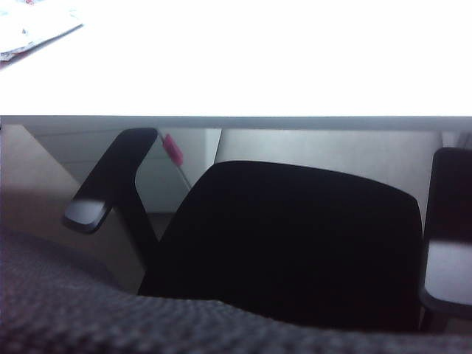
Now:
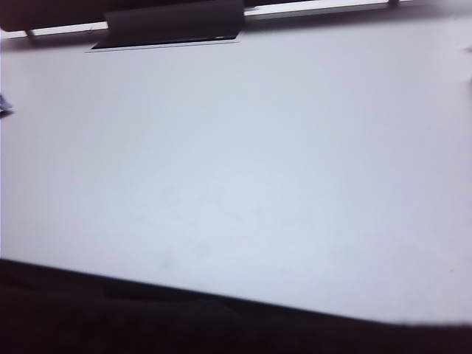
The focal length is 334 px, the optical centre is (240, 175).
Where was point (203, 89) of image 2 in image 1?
out of view
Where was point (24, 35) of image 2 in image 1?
out of view
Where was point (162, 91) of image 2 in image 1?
out of view
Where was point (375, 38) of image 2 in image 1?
out of view
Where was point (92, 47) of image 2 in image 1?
out of view
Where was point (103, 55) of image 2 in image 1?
out of view
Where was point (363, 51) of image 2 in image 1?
out of view
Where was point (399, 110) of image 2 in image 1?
out of view
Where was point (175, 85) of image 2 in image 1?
out of view
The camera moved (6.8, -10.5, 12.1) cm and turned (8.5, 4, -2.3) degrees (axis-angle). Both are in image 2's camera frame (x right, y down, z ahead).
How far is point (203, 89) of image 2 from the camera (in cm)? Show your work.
Same point in image 1: out of view, so can't triangulate
Depth by eye ≈ 60.2 cm
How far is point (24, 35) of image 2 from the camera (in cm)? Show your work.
Same point in image 1: out of view, so can't triangulate
Depth by eye ≈ 104.6 cm
